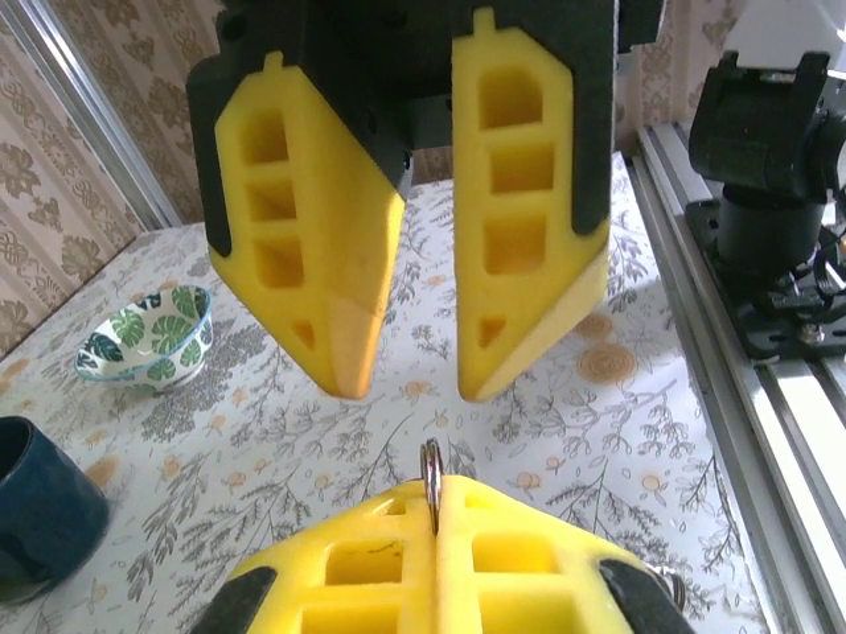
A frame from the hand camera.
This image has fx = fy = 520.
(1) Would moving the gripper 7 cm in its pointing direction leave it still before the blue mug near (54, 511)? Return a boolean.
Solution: True
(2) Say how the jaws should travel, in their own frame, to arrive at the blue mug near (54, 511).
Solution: The gripper should go 23.2 cm left, 17.3 cm down and 16.0 cm forward.
